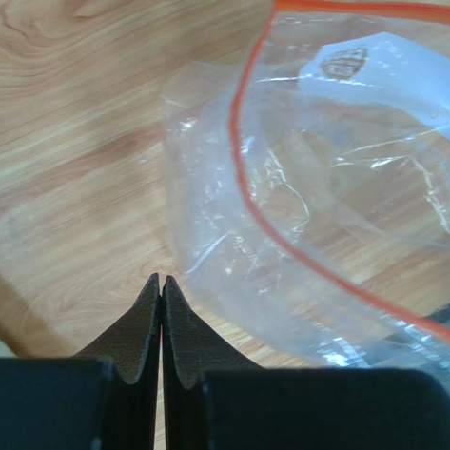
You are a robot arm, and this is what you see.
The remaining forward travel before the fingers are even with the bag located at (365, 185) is 17.5 centimeters.
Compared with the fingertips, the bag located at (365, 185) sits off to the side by 17.2 centimeters to the right.
